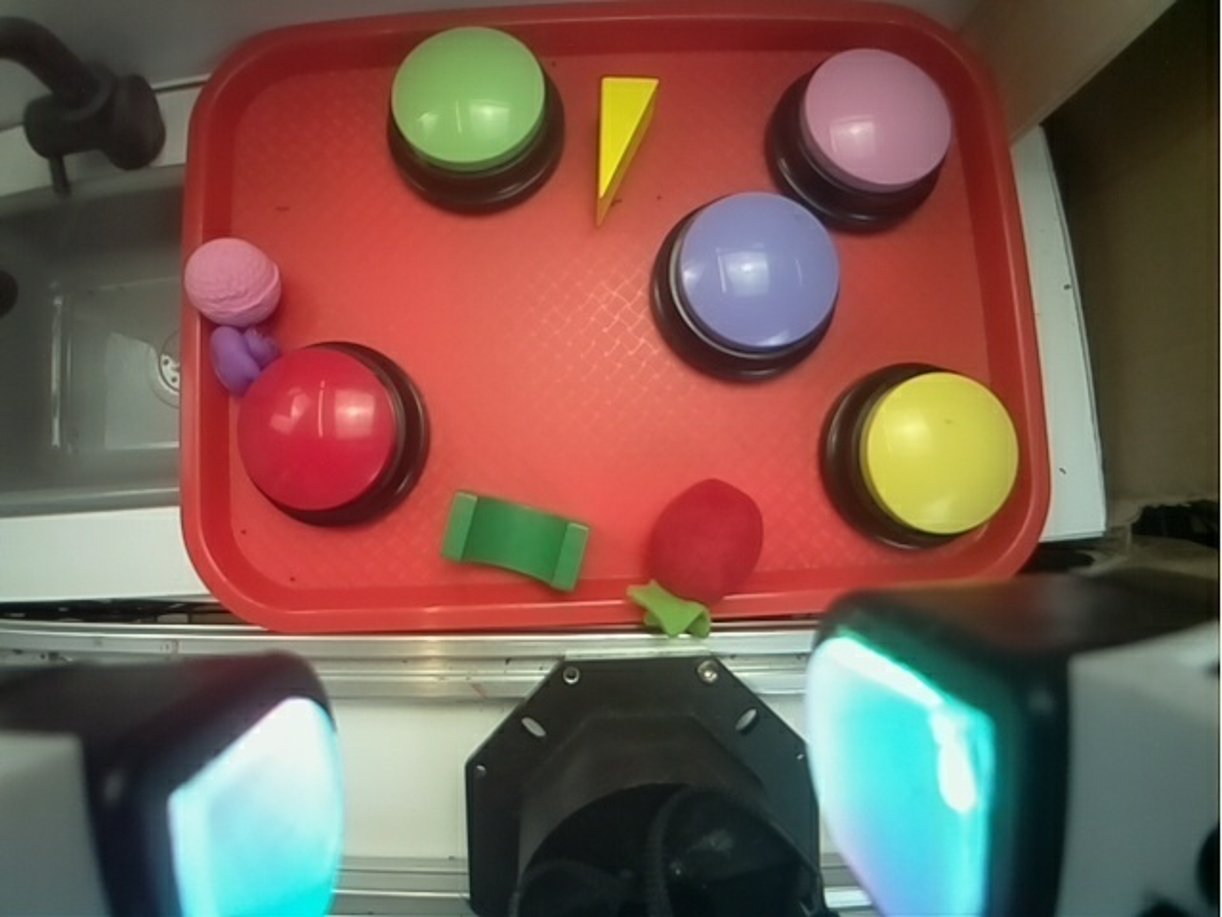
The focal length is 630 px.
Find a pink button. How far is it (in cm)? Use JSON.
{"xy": [875, 115], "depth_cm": 27.9}
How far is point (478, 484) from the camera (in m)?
0.299
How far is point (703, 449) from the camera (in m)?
0.299
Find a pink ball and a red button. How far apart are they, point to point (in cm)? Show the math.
Pink ball: at (231, 281), depth ≈ 27.7 cm
Red button: at (316, 419), depth ≈ 26.8 cm
Gap in the image plane ≈ 7.7 cm
Depth gap = 27.7 − 26.8 = 0.9 cm
Total distance = √(gap in the image plane² + depth gap²) = √(7.7² + 0.9²) = 7.8 cm
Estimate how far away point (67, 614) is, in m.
0.304
